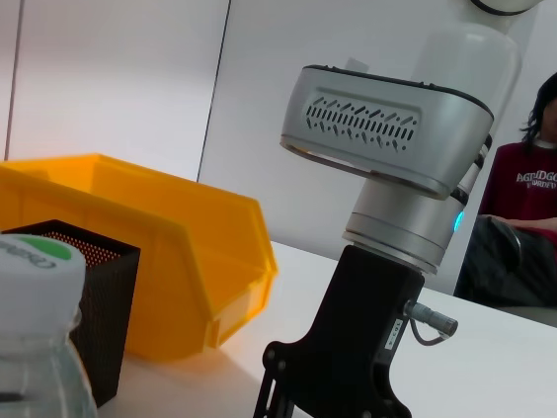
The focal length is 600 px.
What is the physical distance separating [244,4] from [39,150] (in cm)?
41.0

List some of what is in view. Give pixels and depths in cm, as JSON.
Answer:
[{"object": "trash can", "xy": [171, 251], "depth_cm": 43.7}, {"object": "pen holder", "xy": [102, 300], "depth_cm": 36.6}]

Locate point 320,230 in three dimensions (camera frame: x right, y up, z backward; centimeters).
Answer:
(6.1, -3.2, -87.5)

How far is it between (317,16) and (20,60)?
0.438 m

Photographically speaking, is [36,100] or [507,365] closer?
[36,100]

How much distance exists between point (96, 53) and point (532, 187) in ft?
6.758

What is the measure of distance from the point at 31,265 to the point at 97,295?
0.685ft

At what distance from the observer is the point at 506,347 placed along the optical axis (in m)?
0.668

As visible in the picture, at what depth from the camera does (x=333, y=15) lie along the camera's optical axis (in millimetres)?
816

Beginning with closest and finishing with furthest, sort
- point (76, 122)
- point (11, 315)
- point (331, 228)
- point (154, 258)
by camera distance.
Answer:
point (11, 315) < point (154, 258) < point (76, 122) < point (331, 228)

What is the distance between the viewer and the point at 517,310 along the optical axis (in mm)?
1956

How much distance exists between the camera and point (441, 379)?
1.818 ft

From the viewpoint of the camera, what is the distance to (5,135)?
51.2 cm

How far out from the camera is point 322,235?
2.873 ft

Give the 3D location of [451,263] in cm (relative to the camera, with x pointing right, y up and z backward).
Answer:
(23.7, -7.5, -83.4)

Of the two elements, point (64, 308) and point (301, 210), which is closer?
point (64, 308)

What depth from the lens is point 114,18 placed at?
23.99 inches

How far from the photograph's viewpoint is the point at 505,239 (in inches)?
71.65
